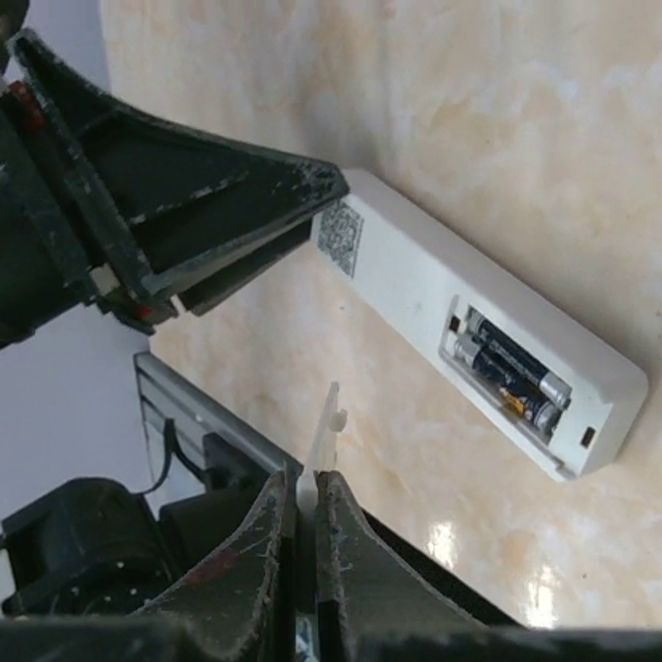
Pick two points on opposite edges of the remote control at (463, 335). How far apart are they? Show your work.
Real size ≈ 3.9 cm
Endpoints: (438, 370), (509, 273)
Size in the image = √((509 - 438)² + (370 - 273)²) = 120 px
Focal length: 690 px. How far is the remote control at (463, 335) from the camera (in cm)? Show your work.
Depth = focal length · real size / size in the image = 690 · 3.9 / 120 = 22.4 cm
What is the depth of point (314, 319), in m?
0.35
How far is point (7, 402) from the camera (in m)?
0.65
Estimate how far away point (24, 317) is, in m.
0.26
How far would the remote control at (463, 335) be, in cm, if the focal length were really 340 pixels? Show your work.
Depth = focal length · real size / size in the image = 340 · 3.9 / 120 = 11.1 cm
